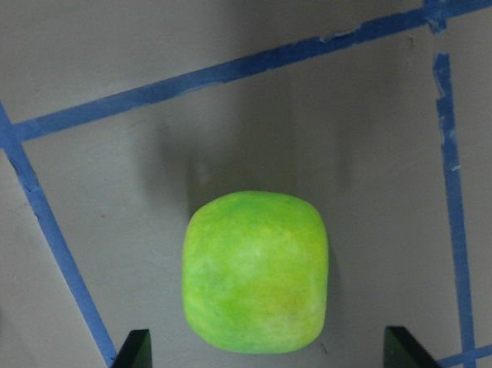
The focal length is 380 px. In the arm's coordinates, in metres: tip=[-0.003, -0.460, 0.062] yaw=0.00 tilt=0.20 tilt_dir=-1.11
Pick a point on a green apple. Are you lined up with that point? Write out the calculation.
Green apple: at (255, 263)
Spot straight below the gripper: (262, 324)
Gap right in the image: about -0.003 m
Gap up in the image: about 0.028 m
Image right, in the arm's axes = (cos(yaw), sin(yaw)) = (cos(0.00), sin(0.00)) = (1.000, 0.000)
Image up, in the arm's axes = (-sin(yaw), cos(yaw)) = (0.000, 1.000)
Move = gap right * image right + gap up * image up = -0.003 * (1.000, 0.000) + 0.028 * (0.000, 1.000) = (-0.003, 0.028) m
Target = tip + move = (-0.003, -0.460) + (-0.003, 0.028) = (-0.006, -0.432) m
Length of the move = sqrt((-0.003)^2 + 0.028^2) = 0.028 m
Lined up (within 0.02 m)? 0.028 >= 0.02, so no
